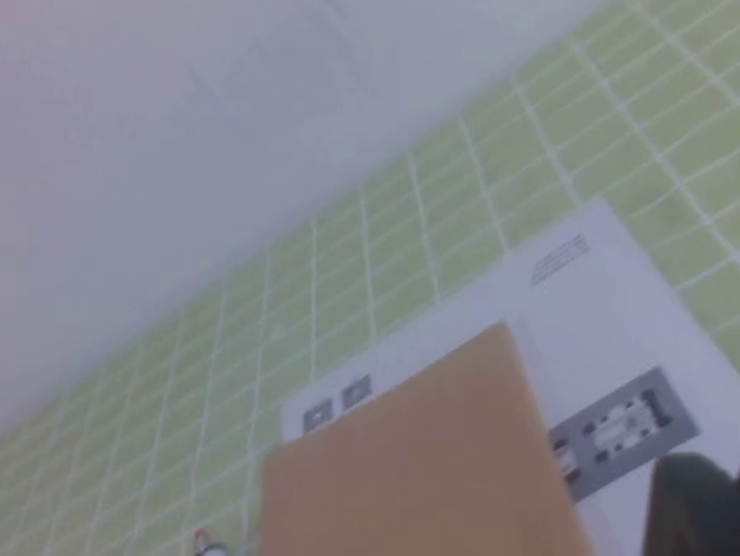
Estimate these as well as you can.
What's the depth of point x=523, y=173 in this frame? In inches, please. -> 24 inches
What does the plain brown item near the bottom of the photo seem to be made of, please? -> It seems to be made of cardboard.
Find the difference in distance from the camera, point x=204, y=374 versus the spot near x=591, y=313. In inches, please. -> 11 inches
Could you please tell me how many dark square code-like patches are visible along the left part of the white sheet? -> Two patches
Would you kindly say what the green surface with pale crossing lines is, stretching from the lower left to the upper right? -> It looks like a green surface with a pale checked or tiled pattern.
